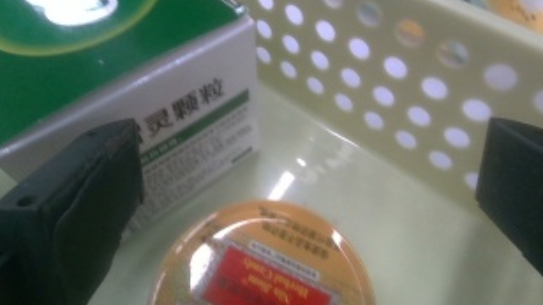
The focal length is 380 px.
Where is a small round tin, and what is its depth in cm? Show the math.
Pixel: (265, 277)
Opposite edges: (164, 261), (360, 261)
Span in pixels = 360 - 164 = 196 px
Real span: about 6.3 cm
Distance from the camera = focal length * real span / span in pixels = 380 * 6.3 / 196 = 12.2 cm
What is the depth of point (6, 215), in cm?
5.7
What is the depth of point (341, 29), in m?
0.141
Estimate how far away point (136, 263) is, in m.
0.145
